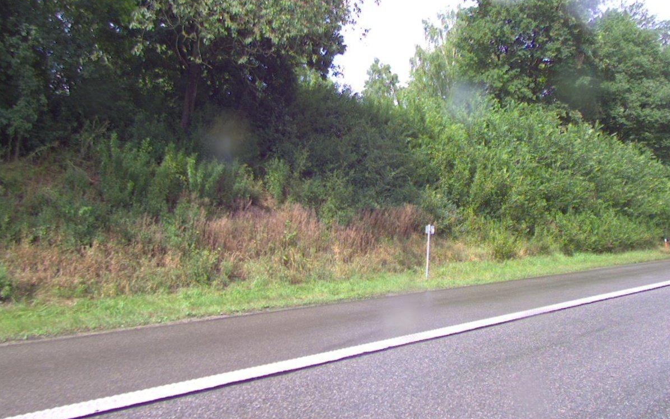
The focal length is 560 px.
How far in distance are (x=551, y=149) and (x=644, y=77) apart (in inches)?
755

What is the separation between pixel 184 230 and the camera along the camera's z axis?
1272 cm

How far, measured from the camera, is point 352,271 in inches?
577

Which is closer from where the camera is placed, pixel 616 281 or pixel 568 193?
pixel 616 281

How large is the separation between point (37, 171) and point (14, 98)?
198 cm

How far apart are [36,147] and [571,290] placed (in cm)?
1230

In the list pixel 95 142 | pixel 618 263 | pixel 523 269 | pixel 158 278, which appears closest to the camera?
pixel 158 278

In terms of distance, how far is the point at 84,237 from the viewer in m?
11.1

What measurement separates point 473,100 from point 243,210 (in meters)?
19.9

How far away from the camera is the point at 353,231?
52.1ft

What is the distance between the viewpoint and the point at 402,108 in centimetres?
2518

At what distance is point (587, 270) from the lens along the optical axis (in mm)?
16675

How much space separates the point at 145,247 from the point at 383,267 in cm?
685

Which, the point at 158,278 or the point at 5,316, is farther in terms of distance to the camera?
the point at 158,278

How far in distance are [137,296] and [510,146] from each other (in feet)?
60.2

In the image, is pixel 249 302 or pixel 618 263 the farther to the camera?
pixel 618 263

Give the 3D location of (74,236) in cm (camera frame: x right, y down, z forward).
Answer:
(-521, 52, 1076)

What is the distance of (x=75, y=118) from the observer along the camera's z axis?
1489 cm

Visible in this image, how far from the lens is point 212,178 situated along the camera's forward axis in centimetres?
1422

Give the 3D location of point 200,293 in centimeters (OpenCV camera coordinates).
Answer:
(-273, 164, 1114)

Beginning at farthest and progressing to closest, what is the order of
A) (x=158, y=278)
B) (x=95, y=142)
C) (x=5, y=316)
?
(x=95, y=142), (x=158, y=278), (x=5, y=316)

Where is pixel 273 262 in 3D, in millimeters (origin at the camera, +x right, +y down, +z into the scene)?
(-1516, 1250, 13502)

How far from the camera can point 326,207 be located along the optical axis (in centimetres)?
1679
